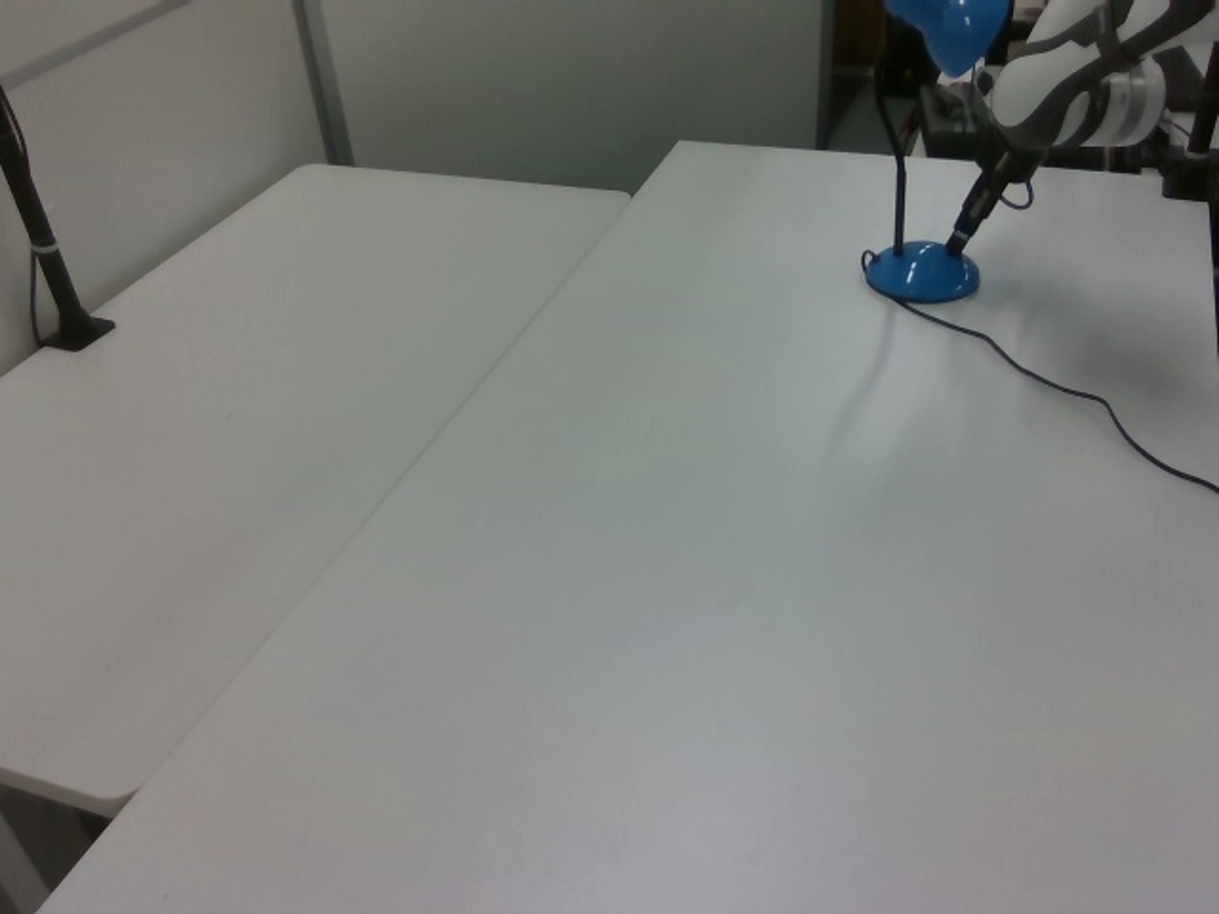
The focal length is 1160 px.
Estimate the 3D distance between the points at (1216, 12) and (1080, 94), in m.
0.140
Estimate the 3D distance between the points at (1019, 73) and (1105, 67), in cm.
9.4
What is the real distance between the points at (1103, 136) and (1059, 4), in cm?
15.1
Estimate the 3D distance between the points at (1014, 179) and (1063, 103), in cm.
22.6
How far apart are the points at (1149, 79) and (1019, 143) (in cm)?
13.9
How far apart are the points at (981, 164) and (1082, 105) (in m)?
0.217
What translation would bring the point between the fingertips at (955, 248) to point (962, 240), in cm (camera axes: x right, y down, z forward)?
0.1, -0.4, -2.8
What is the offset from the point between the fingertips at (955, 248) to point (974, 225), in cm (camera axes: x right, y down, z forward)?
-0.5, -1.0, -9.4
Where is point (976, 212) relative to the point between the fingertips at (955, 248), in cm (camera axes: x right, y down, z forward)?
-0.7, -2.4, -10.5
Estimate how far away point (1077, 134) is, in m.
1.163
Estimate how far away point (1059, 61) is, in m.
1.111
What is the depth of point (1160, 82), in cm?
116.8
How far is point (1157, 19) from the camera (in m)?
1.022
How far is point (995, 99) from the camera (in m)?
1.179
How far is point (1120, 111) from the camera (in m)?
1.158
